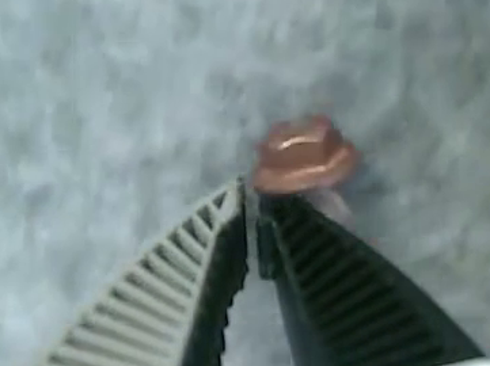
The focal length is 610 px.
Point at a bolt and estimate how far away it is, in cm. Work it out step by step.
Pixel: (302, 159)
Edges: (255, 164), (352, 144)
Size in the image = √((352 - 255)² + (164 - 144)²) = 99 px
Actual size ≈ 1.8 cm
Distance from the camera = focal length × actual size / size in the image = 610 × 1.8 / 99 = 11.1 cm
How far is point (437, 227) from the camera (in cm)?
12.0
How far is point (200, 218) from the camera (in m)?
0.108
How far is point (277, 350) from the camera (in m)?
0.120
